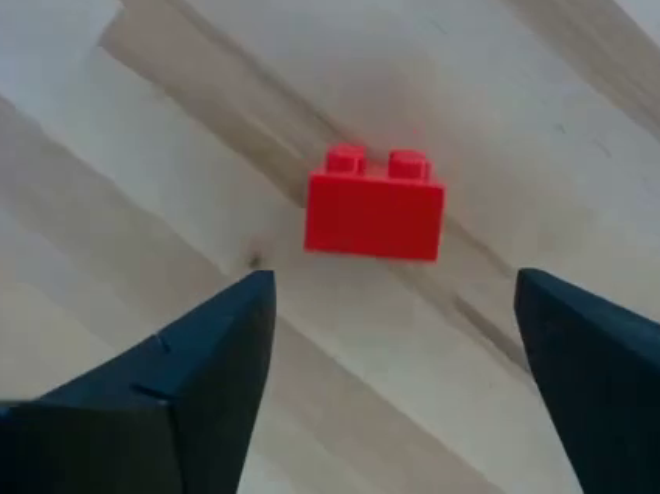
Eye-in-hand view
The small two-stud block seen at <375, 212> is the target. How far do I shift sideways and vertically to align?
Left by 0.3 inches and up by 0.5 inches.
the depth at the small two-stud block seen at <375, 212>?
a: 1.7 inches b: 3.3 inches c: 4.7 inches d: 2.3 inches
c: 4.7 inches
